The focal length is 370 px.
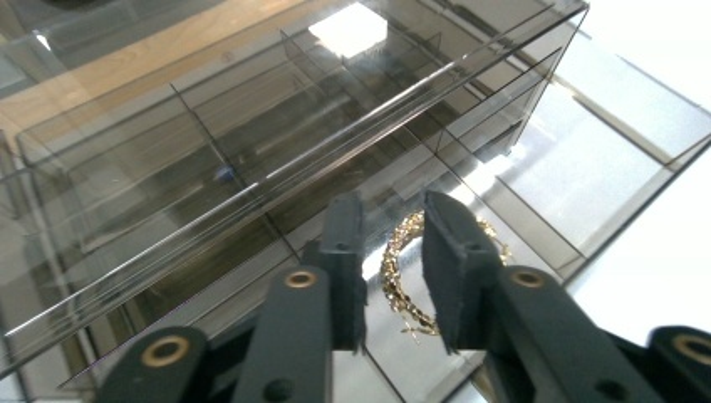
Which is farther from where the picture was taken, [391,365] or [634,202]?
[634,202]

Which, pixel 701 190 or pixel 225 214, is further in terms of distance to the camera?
pixel 701 190

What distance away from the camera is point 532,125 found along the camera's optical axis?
0.251 metres

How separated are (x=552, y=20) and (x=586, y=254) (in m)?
0.130

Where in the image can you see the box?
(254,136)

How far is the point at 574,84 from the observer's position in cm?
26.9

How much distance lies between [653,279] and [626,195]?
0.173 feet

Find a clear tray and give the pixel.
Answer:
[589, 168]

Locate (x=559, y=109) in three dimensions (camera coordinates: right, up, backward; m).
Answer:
(0.144, 0.065, -0.257)

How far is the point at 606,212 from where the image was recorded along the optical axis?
218mm

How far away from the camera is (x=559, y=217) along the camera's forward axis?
217mm

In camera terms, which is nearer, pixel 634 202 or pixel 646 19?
pixel 634 202

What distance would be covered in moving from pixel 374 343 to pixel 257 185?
4.50 inches

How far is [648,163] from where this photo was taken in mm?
234

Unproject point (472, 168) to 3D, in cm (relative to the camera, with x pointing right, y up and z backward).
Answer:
(7.5, 2.1, -23.5)

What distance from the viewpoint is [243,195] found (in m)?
0.110

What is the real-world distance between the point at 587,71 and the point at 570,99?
36mm

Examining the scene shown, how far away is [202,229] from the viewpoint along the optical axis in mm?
106

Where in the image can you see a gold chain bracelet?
(394,272)

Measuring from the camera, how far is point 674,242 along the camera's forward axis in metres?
0.207
